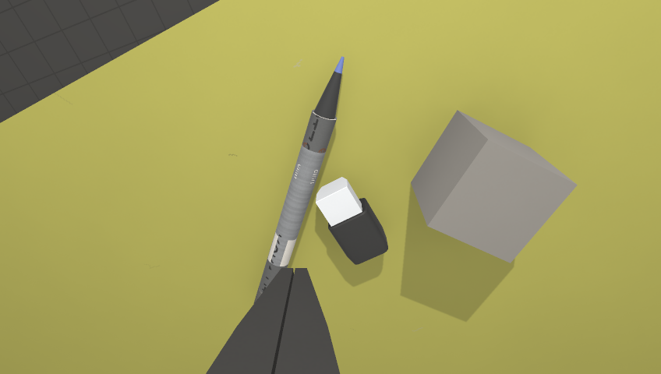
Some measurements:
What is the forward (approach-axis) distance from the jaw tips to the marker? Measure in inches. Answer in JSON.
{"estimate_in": 2.7}
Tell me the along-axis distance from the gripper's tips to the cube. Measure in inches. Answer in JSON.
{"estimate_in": 1.5}
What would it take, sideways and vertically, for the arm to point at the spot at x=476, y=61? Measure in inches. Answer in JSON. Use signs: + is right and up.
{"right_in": 2.8, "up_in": 2.0}
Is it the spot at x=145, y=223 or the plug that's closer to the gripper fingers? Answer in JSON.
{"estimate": "plug"}
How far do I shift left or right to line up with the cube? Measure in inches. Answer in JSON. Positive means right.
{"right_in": 2.7}
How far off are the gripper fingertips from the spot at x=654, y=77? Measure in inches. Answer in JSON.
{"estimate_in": 6.8}
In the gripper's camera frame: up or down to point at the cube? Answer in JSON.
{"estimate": "up"}
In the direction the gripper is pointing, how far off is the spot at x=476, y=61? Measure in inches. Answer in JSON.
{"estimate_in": 3.1}
